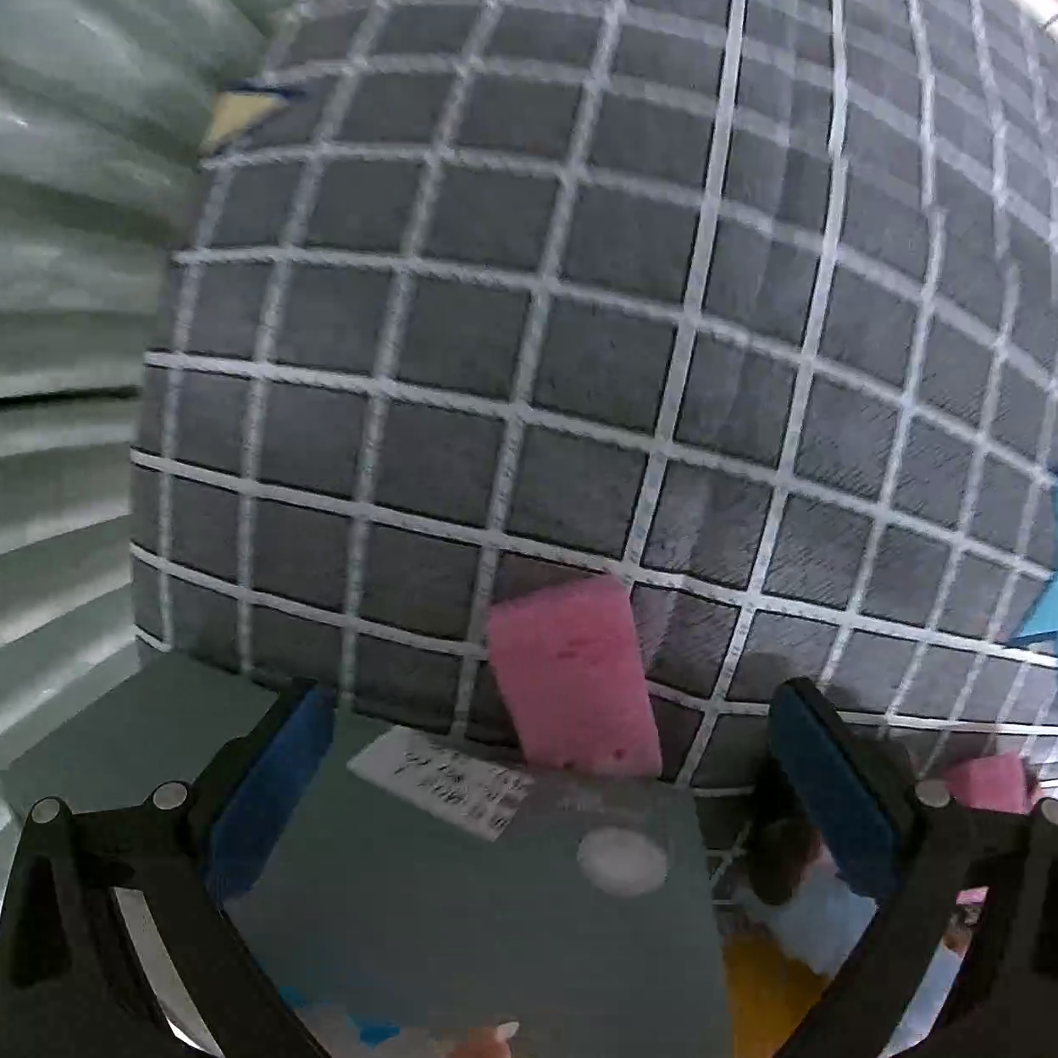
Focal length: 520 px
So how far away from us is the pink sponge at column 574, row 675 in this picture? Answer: 17.2 centimeters.
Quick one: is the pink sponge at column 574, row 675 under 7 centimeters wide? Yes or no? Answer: Yes.
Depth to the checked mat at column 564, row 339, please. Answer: 15.6 centimeters.
